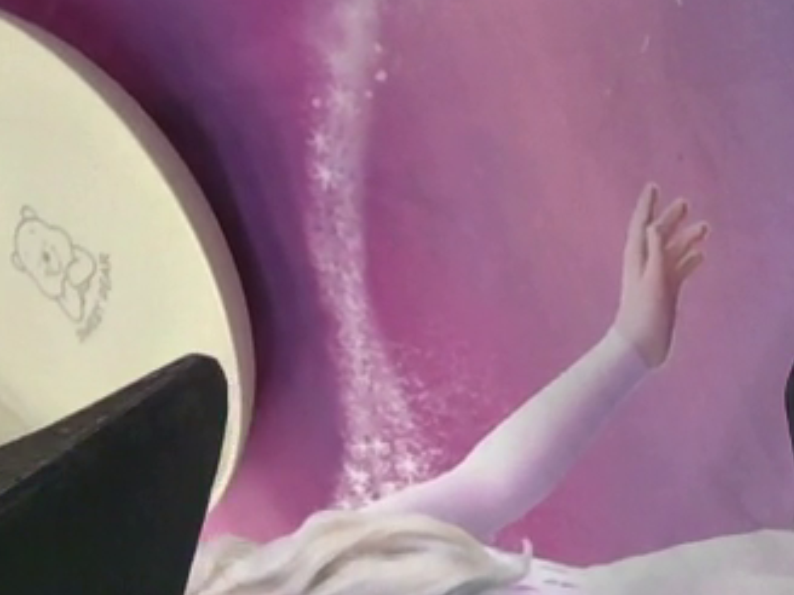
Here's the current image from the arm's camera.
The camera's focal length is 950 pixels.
Q1. If you guide a person facing the camera toward the plate seen at (25, 245) by clock directions, with 12 straight ahead, is it closer to 3 o'clock or 9 o'clock?
A1. 3 o'clock

Q2. If the next step is backing off from the printed cartoon girl seen at (395, 588), which way, left or right in the camera image, should the gripper head?
A2. right

